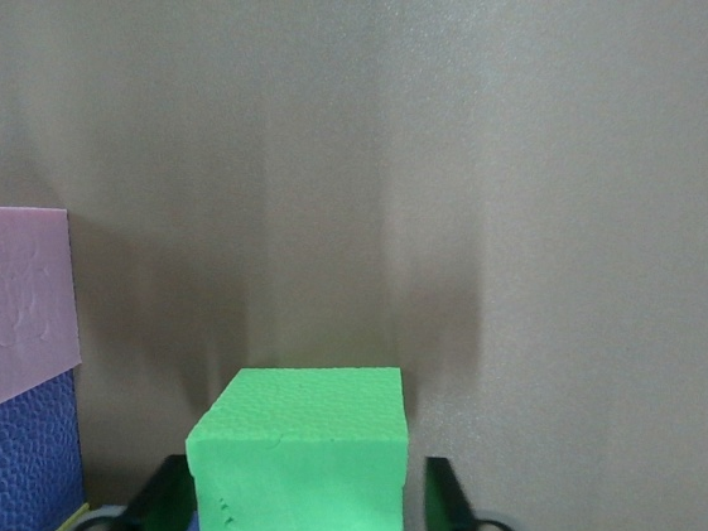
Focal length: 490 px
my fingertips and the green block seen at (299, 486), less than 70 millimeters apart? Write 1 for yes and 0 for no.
1

